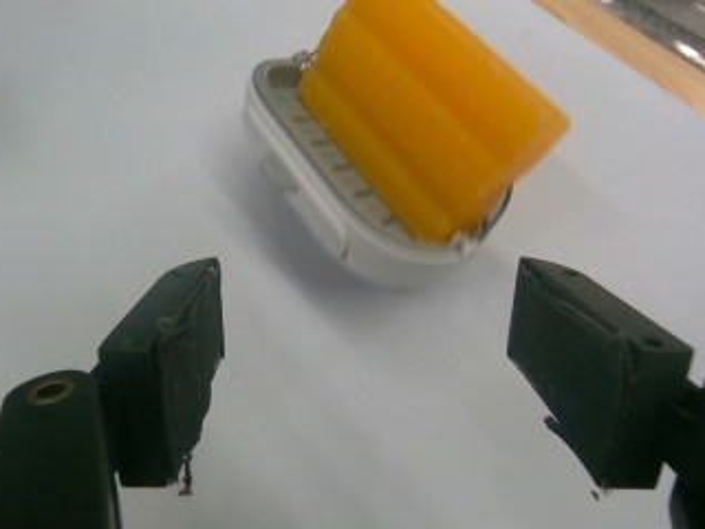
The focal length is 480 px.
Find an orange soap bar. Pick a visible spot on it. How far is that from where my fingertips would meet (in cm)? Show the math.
Where the fingertips would meet: at (365, 292), depth: about 11.2 cm
Orange soap bar: at (437, 120), depth: about 18.7 cm
Ahead = object depth - fingertip depth = 18.7 - 11.2 = 7.5 cm
Right of the fingertips: about 3.4 cm
Down from the fingertips: about -6.3 cm
Total distance = sqrt(ahead^2 + right^2 + down^2) = sqrt(7.5^2 + 3.4^2 + (-6.3)^2) = 10.4 cm
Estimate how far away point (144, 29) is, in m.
0.305
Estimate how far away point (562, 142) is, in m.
0.271
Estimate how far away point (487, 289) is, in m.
0.232
